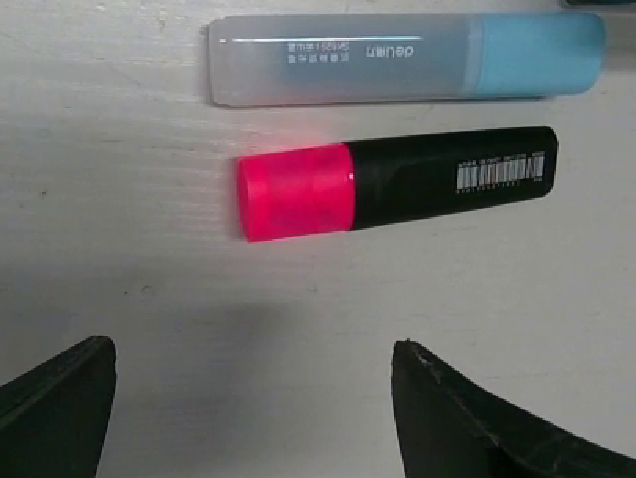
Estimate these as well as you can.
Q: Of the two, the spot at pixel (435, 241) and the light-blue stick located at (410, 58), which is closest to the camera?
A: The light-blue stick located at (410, 58).
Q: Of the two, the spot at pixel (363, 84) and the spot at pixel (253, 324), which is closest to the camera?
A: The spot at pixel (363, 84).
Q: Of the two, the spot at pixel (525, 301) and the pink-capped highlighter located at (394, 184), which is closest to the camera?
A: The pink-capped highlighter located at (394, 184).
